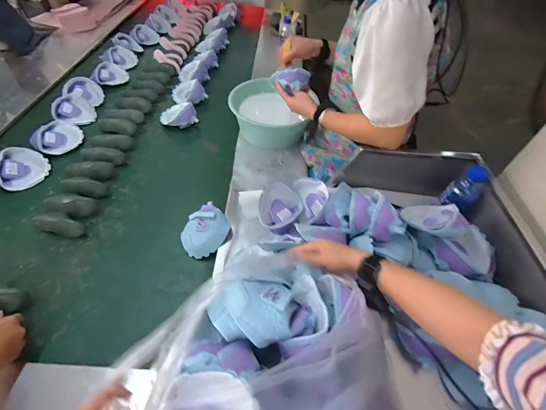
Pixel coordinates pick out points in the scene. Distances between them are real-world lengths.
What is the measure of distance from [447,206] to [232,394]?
633 millimetres

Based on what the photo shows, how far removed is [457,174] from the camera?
2.619ft

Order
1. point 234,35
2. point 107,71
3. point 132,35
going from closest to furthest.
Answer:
point 107,71
point 132,35
point 234,35

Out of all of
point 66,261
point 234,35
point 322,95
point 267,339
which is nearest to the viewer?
point 267,339

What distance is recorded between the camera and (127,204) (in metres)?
0.861

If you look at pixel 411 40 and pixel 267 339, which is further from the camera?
pixel 411 40

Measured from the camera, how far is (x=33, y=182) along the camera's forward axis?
0.886 m

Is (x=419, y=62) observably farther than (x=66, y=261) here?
No

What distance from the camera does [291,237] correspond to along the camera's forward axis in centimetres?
70.3

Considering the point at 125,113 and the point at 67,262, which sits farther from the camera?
the point at 125,113

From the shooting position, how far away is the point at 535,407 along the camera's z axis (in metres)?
0.254

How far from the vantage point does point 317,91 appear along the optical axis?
104.4cm

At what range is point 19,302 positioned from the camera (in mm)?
634

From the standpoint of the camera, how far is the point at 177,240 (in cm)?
78.9

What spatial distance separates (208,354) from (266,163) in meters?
0.677

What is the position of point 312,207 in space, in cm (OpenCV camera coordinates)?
(10.4, 0.8, 76.4)

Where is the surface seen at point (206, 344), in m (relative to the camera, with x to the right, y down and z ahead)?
(-0.096, 0.203, 0.430)

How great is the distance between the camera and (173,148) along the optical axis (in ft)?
3.389

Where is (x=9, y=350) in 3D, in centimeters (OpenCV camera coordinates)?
(-47.5, 26.1, 54.1)

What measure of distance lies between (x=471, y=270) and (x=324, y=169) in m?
0.472

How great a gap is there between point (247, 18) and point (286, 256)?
6.567 feet

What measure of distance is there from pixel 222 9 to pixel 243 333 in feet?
7.065

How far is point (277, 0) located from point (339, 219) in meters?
1.853
